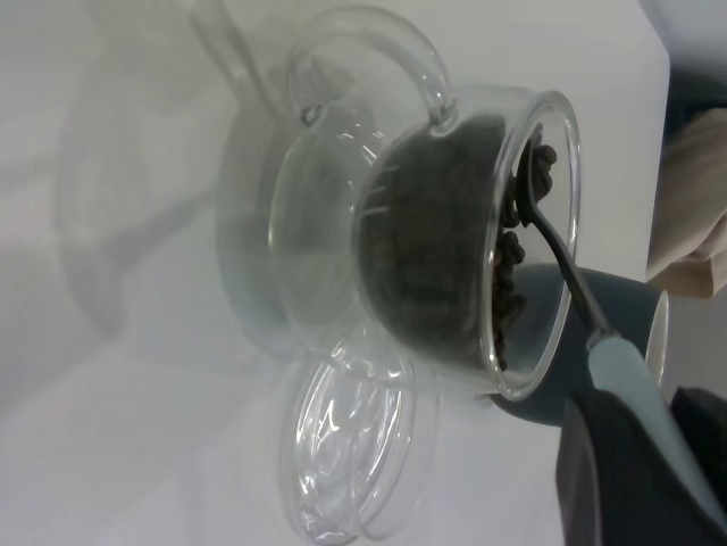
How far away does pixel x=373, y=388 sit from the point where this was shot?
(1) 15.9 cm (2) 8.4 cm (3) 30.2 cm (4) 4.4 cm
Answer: (3)
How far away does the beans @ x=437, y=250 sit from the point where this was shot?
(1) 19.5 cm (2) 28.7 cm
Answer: (1)
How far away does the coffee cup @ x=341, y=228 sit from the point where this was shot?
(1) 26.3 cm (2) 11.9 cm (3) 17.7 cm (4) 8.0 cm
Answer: (1)
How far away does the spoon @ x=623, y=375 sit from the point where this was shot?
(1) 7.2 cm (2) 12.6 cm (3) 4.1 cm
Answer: (2)
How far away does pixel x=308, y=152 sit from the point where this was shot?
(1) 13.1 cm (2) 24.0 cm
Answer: (2)
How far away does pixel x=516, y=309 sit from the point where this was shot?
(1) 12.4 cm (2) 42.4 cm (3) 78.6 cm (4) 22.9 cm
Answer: (4)
